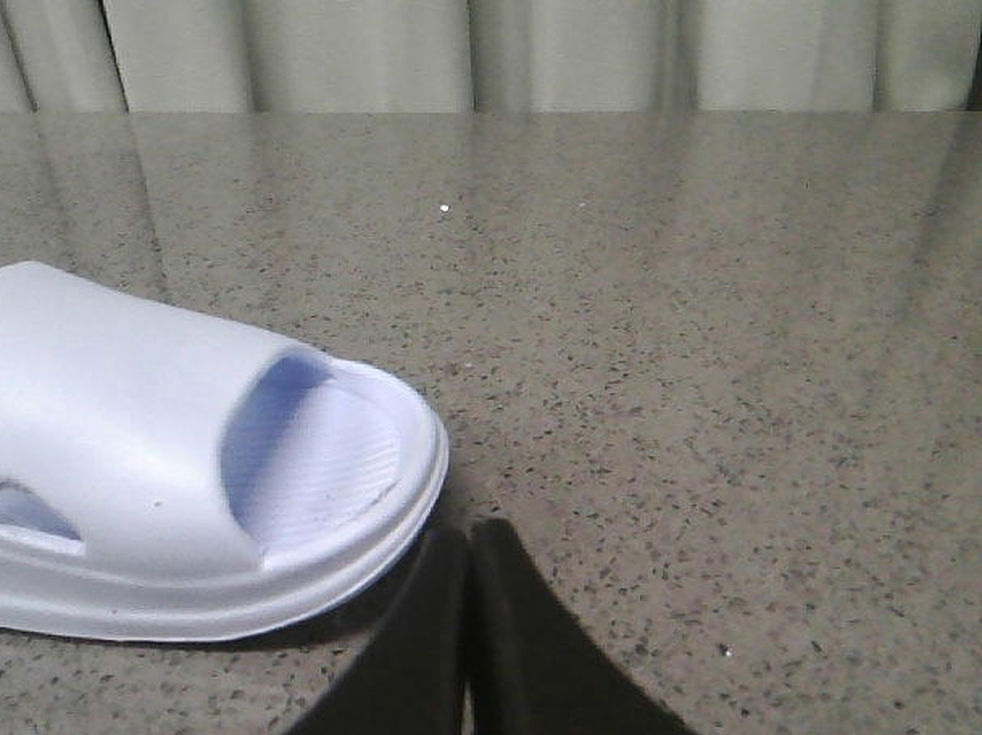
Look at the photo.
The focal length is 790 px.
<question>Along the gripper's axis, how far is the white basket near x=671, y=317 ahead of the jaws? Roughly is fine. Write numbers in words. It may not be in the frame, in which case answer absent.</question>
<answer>absent</answer>
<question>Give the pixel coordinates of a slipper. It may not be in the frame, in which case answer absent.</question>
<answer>x=158, y=465</answer>
